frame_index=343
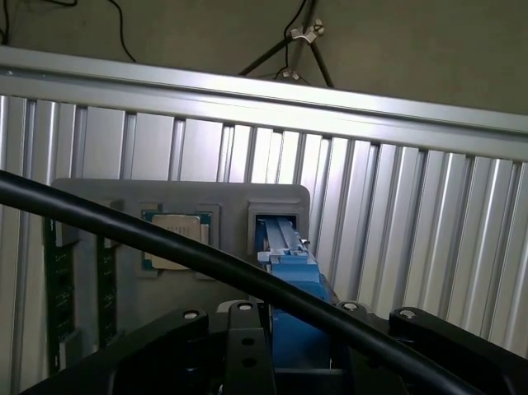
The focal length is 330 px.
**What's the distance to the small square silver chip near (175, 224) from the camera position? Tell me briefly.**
Estimated at 243 millimetres.

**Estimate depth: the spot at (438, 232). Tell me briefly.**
Approximately 271 millimetres.

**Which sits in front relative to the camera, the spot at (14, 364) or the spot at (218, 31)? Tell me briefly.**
Going with the spot at (14, 364).

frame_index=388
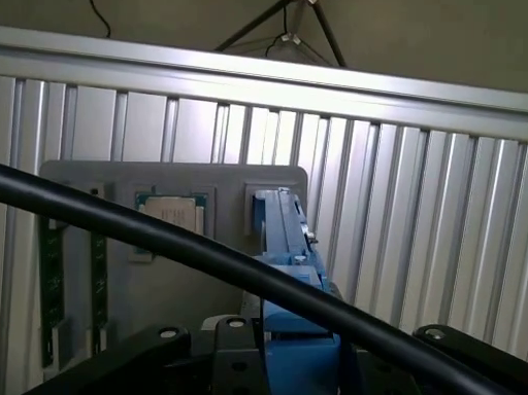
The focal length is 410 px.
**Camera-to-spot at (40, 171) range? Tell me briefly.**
302 millimetres or so.

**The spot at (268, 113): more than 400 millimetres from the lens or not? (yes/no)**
No

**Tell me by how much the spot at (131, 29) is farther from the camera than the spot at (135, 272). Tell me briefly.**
Around 818 millimetres, I think.

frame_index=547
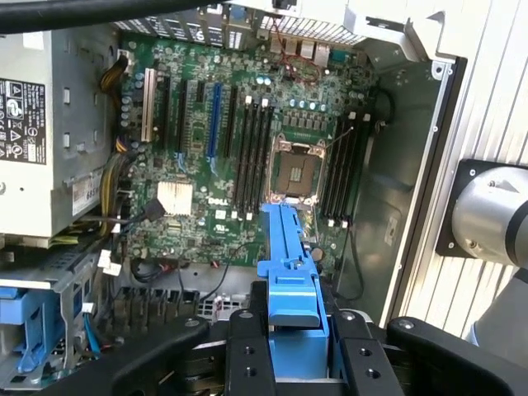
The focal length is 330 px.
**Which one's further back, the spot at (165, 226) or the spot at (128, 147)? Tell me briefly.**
The spot at (165, 226) is the more distant one.

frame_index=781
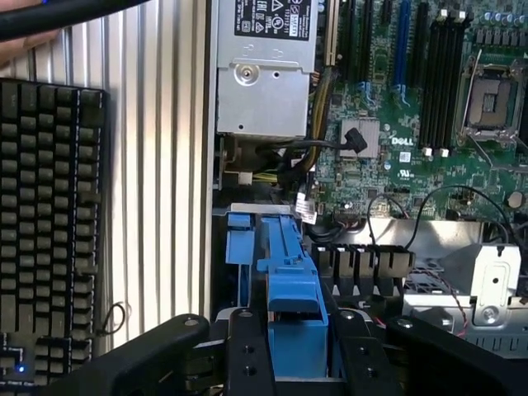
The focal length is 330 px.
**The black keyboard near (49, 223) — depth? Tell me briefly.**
Looks like 360 millimetres.

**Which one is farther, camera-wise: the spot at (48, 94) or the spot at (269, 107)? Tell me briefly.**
The farther one is the spot at (48, 94).

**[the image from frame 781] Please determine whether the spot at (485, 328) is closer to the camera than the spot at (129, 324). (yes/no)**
Yes

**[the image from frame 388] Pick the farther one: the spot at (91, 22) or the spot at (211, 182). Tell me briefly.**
Probably the spot at (91, 22).

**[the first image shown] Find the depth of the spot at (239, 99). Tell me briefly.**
The depth is 260 millimetres.

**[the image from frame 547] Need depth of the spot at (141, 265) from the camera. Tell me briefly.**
Roughly 457 millimetres.

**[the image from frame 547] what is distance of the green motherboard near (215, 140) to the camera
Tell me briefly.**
Approximately 416 millimetres.

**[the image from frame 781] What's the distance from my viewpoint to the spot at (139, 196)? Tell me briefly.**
It's roughly 397 millimetres from the lens.

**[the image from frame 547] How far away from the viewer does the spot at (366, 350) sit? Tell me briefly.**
Its depth is about 86 millimetres.

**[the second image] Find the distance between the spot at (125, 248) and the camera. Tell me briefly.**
The depth is 309 millimetres.

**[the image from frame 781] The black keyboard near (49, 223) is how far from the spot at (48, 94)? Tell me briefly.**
Close to 140 millimetres.

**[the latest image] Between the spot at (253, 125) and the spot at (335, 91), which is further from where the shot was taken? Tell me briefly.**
It's the spot at (335, 91).

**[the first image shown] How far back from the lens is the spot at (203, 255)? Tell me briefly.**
The depth is 76 millimetres.

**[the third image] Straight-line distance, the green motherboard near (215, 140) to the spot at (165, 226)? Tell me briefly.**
They're about 140 millimetres apart.

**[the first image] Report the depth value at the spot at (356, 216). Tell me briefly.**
268 millimetres or so.

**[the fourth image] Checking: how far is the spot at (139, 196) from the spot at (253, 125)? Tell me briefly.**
Around 228 millimetres.

